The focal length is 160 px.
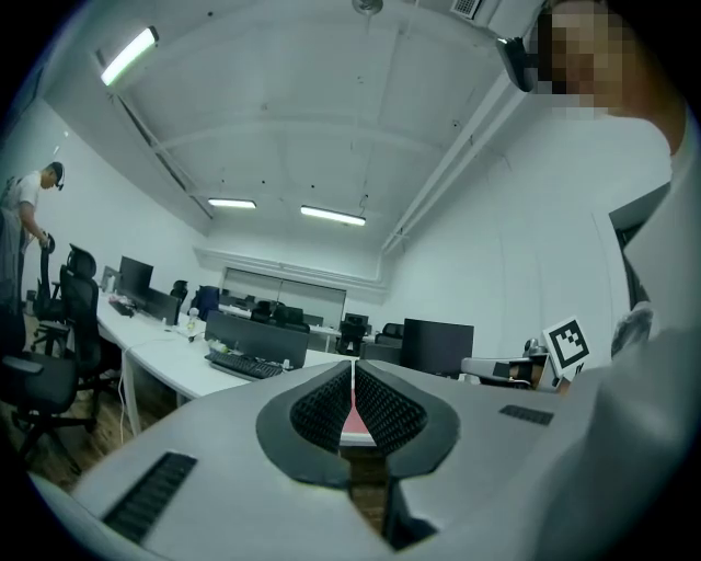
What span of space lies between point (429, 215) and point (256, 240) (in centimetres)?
424.2

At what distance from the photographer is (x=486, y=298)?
1246 millimetres

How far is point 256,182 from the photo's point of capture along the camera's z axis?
287.3 centimetres

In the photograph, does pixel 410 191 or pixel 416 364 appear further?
pixel 410 191

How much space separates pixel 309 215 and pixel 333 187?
1162mm

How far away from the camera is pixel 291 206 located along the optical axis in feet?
11.55

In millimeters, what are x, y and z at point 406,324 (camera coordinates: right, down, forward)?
(347, 293, 1026)

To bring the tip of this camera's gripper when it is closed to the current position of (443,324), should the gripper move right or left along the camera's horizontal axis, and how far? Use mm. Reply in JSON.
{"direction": "right", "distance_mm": 620}

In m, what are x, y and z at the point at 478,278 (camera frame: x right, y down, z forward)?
(1.220, -0.011, 1.399)

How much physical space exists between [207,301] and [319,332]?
2.13 metres

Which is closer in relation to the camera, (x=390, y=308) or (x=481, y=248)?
(x=481, y=248)

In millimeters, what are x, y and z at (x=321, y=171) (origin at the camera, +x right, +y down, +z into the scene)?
(-558, -1895, 2557)

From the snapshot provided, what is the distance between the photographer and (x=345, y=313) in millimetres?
3780

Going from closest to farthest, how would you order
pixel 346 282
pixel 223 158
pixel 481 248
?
pixel 481 248 → pixel 223 158 → pixel 346 282

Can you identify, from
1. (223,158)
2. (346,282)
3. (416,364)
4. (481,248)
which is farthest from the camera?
(346,282)

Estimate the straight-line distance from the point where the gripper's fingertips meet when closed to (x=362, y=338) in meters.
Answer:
3.26

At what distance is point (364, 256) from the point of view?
4.36 metres

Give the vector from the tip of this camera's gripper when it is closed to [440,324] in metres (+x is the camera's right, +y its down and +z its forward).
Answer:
(0.601, 0.261, 0.945)

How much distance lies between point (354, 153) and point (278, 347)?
268.9 centimetres

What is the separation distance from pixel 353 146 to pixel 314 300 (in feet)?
11.38

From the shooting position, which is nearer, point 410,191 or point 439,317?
point 439,317

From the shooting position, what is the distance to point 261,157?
7.470 feet

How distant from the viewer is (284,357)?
100.2 cm

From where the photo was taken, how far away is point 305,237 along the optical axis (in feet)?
13.99

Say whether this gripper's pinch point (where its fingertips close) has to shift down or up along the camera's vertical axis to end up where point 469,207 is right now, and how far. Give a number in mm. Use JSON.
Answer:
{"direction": "up", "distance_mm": 905}

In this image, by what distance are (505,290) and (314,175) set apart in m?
3.19

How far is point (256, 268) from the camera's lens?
4.16 metres
